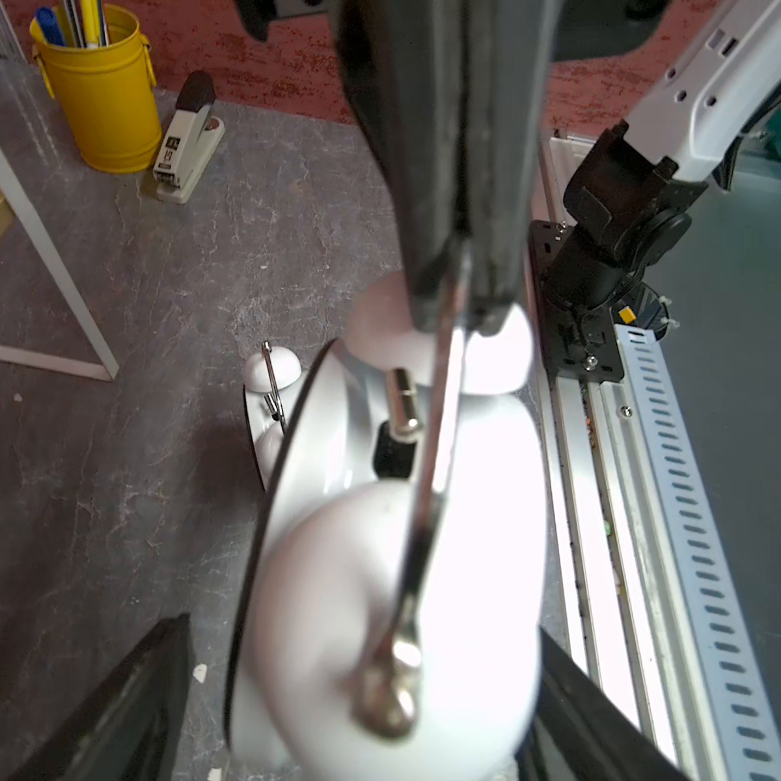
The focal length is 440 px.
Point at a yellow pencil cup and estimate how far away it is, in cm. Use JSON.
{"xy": [98, 82], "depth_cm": 42.1}
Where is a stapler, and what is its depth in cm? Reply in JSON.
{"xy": [194, 134], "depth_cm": 47.8}
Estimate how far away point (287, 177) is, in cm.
52.1
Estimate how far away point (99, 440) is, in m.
0.334
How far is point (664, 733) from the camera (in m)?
0.275
